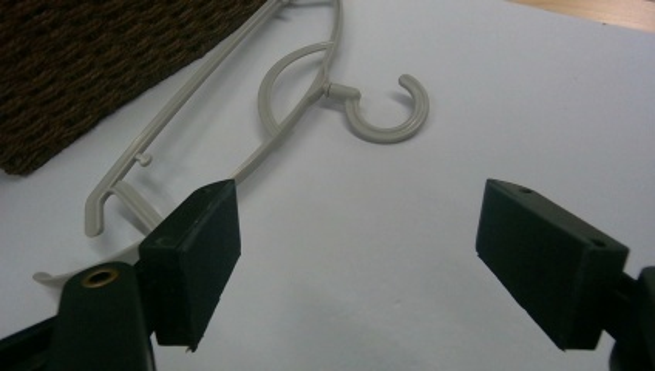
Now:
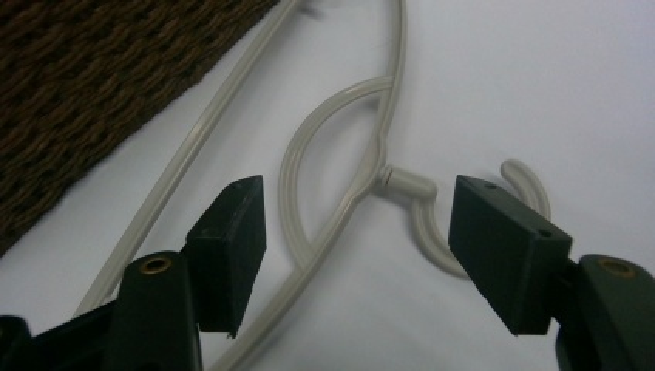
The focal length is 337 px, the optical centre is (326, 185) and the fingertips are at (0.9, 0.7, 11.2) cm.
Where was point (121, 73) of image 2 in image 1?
[152, 37]
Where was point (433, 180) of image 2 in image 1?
[358, 88]
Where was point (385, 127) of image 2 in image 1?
[328, 64]
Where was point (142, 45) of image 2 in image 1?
[168, 20]
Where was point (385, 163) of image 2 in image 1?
[327, 81]
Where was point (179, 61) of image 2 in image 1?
[190, 38]
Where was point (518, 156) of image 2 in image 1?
[409, 72]
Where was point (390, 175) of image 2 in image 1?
[329, 87]
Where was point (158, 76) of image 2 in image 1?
[175, 45]
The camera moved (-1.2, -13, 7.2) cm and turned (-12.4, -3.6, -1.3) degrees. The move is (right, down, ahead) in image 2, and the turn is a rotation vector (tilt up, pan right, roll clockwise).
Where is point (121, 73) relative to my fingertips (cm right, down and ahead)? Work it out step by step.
Same point in image 1: (152, 37)
Lens distortion: small
Without the rotation = (152, 37) rotated by (12.4, 3.6, 1.3) degrees = (162, -58)
Shift in y = -58 - 73 = -131 px
Pixels from centre = -58 - 185 = -243 px
Depth = (focal length · move down - pixels from centre · move ahead) / shift = (337 · (-13) - (-243) · 7.2) / (-131) = (-4381 - (-1749.6)) / (-131) = -2631.4 / (-131) = 20.1 cm
Right of the camera ≈ -12.4 cm
Down from the camera ≈ -6.7 cm
Offset = (right, down, depth) - fingertips = (-12.4, -6.7, 20.1) - (0.9, 0.7, 11.2) = (-13.3, -7.4, 8.9) cm
Is that point where the fingertips would close? no
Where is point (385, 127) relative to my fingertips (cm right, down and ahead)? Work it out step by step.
Same point in image 1: (328, 64)
Lens distortion: small
Without the rotation = (328, 64) rotated by (12.4, 3.6, 1.3) degrees = (355, -27)
Shift in y = -27 - 127 = -154 px
Pixels from centre = -27 - 185 = -212 px
Depth = (focal length · move down - pixels from centre · move ahead) / shift = (337 · (-13) - (-212) · 7.2) / (-154) = (-4381 - (-1526.4)) / (-154) = -2854.6 / (-154) = 18.5 cm
Right of the camera = (x - centre x) · depth / focal length = (385 - 326) · 18.5 / 337 = 3.2 cm
Down from the camera = (y - centre y) · depth / focal length = (127 - 185) · 18.5 / 337 = -3.2 cm
Offset = (right, down, depth) - fingertips = (3.2, -3.2, 18.5) - (0.9, 0.7, 11.2) = (2.3, -3.9, 7.3) cm
Is that point where the fingertips would close? no
